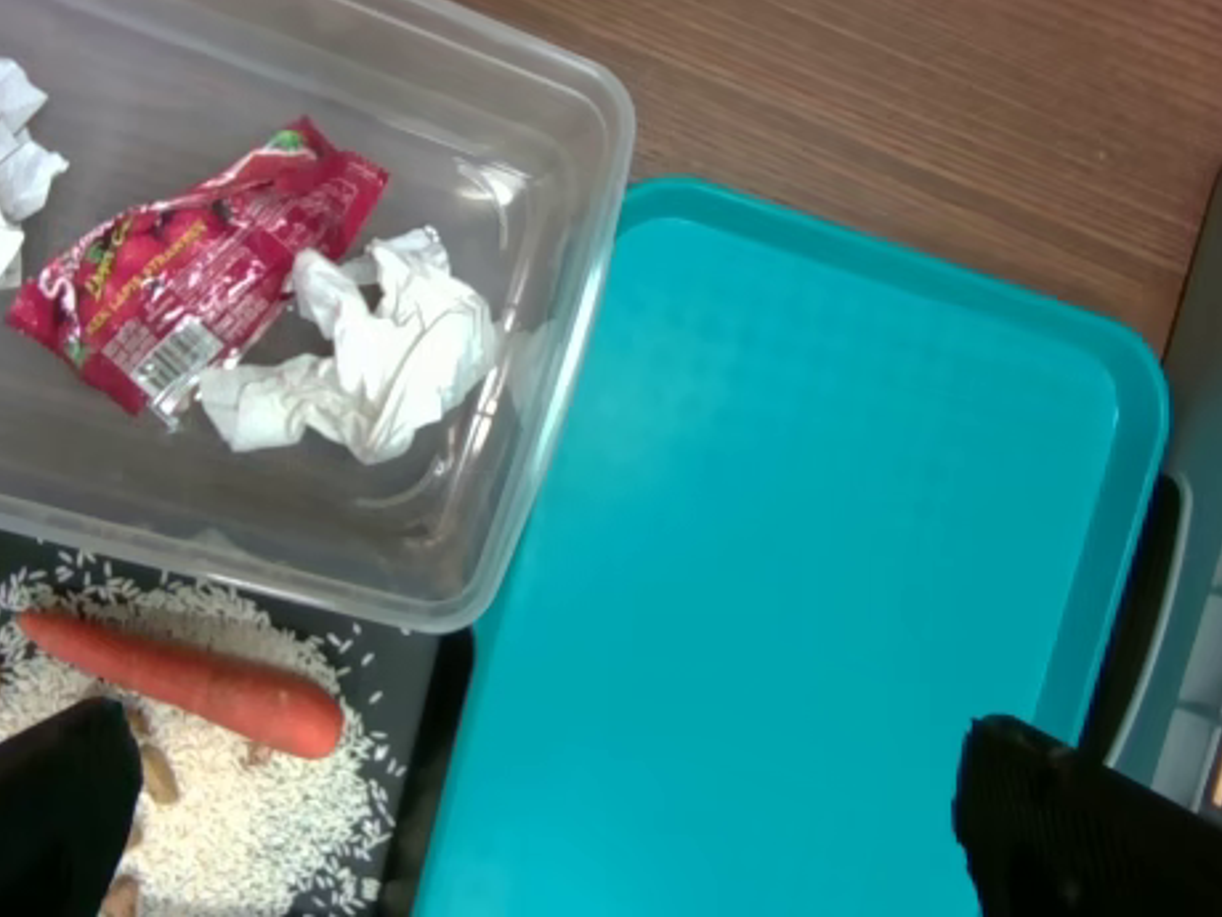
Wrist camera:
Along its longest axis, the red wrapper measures 12.3 centimetres.
